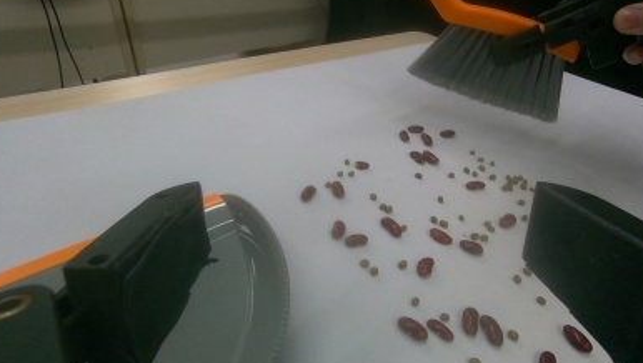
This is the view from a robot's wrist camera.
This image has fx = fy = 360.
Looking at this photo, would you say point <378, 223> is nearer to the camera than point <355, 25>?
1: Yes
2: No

1: Yes

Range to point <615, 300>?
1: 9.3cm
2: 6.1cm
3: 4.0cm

2: 6.1cm

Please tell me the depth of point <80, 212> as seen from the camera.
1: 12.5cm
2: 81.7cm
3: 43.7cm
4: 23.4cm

4: 23.4cm

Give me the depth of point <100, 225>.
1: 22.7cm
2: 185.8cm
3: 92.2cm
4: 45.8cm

1: 22.7cm

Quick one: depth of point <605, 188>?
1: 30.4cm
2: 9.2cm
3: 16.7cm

1: 30.4cm

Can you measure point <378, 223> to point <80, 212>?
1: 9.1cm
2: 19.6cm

2: 19.6cm

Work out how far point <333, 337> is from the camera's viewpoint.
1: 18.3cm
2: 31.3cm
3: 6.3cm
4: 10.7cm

1: 18.3cm

